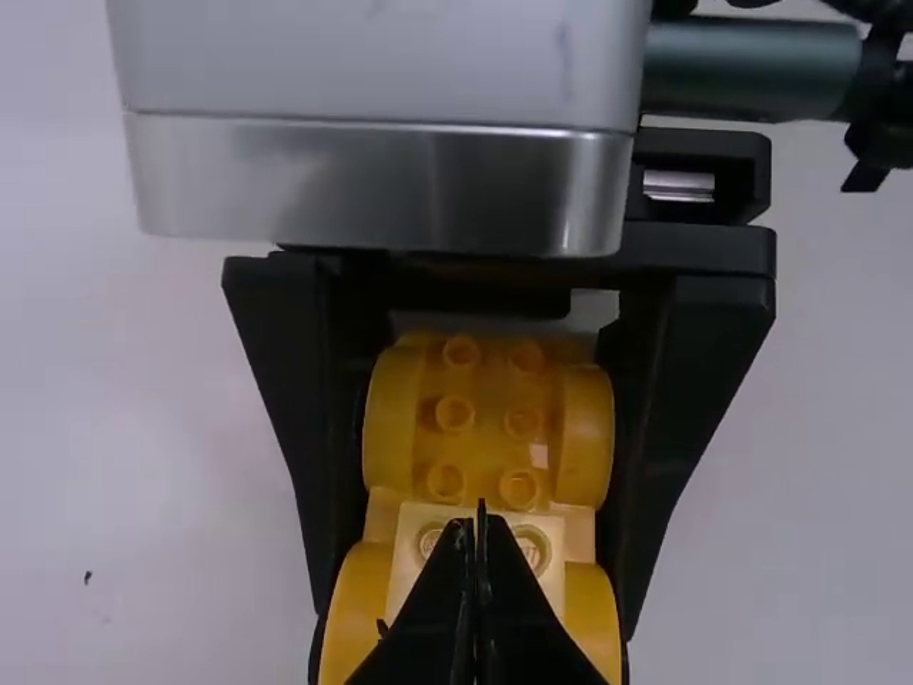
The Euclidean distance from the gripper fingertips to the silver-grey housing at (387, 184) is 6.7 centimeters.
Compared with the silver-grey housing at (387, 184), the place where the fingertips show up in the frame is lower.
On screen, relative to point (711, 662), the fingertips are higher.
